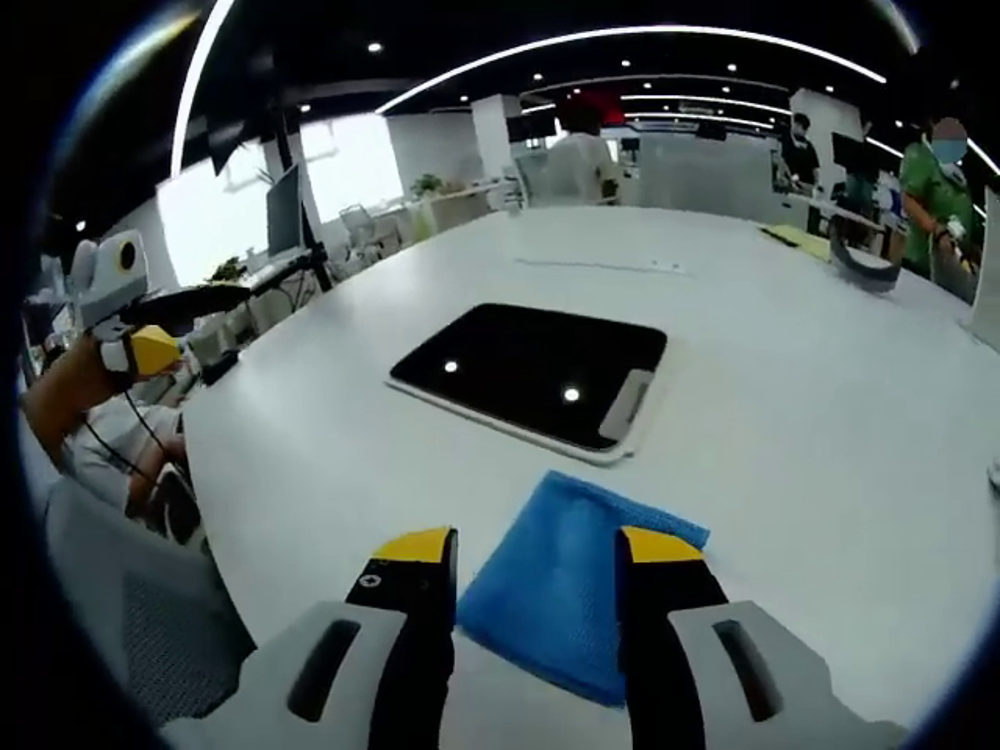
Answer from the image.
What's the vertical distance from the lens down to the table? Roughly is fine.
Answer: about 0.16 m
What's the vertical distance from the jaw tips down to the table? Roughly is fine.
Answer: about 0.04 m
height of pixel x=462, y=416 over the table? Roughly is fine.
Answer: about 0.00 m
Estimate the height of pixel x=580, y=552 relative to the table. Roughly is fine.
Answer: about 0.03 m
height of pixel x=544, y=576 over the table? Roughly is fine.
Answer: about 0.03 m
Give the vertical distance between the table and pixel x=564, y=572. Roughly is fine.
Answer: about 0.03 m
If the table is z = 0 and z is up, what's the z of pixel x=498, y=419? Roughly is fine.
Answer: about 0.00 m
